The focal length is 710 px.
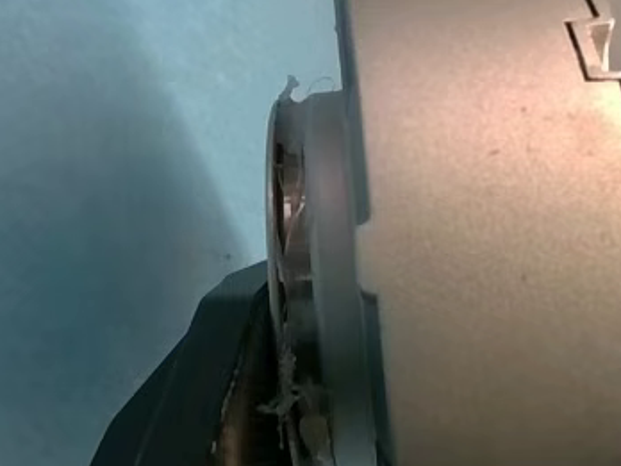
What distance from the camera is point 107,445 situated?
0.232ft

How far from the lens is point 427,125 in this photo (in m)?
0.066

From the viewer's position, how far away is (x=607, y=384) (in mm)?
61

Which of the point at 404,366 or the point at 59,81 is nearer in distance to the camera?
the point at 404,366

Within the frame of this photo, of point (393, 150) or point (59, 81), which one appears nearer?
point (393, 150)

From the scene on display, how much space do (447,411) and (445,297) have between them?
0.010m

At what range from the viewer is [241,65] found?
20.9 centimetres

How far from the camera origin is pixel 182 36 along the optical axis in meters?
0.179

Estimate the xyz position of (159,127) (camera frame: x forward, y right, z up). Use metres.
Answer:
(0.163, -0.034, 0.024)

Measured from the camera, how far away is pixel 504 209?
0.206 ft

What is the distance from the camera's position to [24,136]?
0.405 ft

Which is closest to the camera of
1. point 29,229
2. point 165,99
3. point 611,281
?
point 611,281

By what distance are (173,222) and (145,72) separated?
0.035 meters

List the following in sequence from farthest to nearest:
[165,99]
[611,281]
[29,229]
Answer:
[165,99] > [29,229] > [611,281]

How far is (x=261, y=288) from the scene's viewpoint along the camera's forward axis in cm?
8.6

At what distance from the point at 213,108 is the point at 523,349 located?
14.1 centimetres

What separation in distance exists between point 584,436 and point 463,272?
0.018 m

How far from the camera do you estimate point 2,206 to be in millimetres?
116

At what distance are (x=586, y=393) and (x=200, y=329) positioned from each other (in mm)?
41

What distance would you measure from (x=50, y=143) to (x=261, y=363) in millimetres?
72

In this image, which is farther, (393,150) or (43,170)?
(43,170)

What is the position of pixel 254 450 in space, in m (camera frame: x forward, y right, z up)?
(0.075, -0.005, -0.022)

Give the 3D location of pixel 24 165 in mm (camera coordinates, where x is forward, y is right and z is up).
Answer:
(122, -47, 12)
